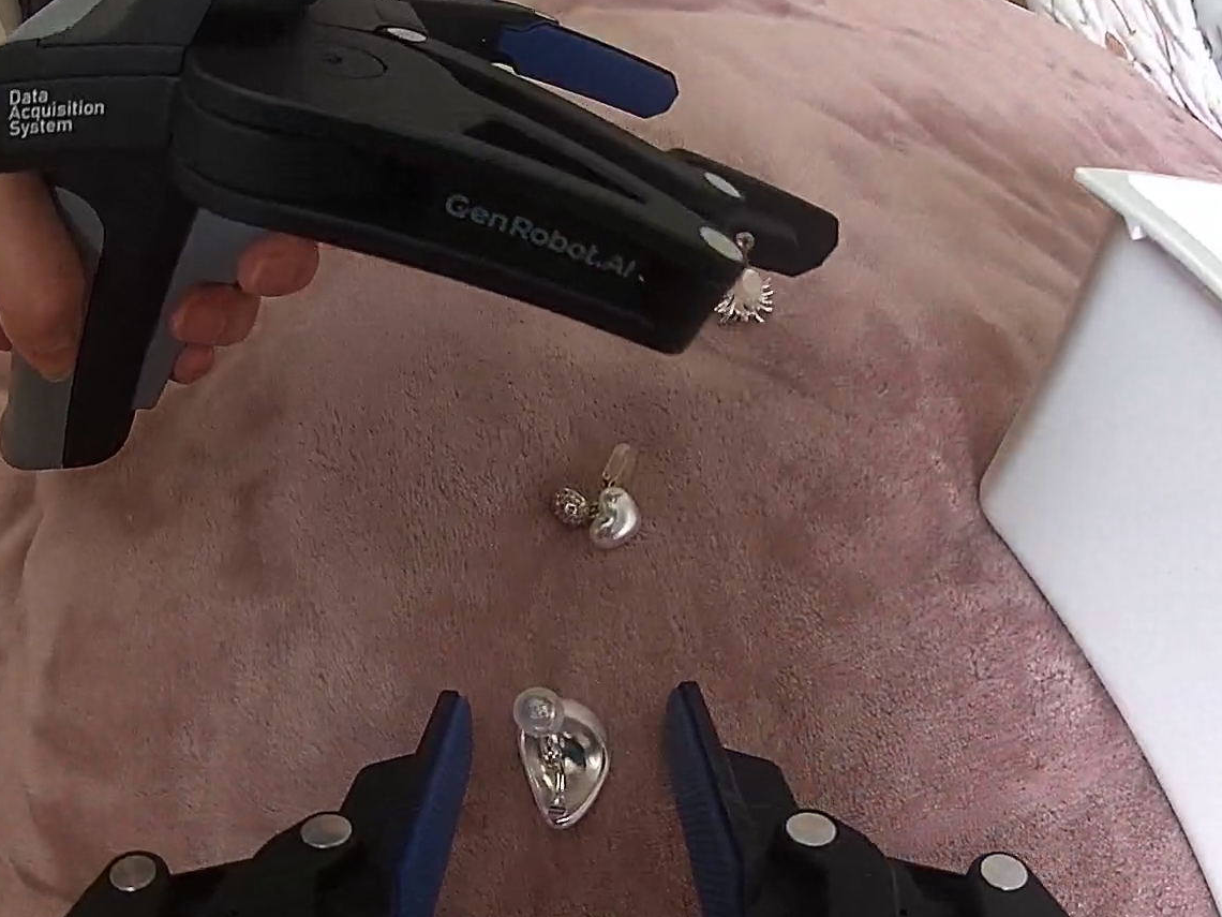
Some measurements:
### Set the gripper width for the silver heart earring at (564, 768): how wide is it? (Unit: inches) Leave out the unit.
0.7

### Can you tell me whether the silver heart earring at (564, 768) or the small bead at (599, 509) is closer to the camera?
silver heart earring

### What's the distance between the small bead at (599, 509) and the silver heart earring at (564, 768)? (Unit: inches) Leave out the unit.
2.3

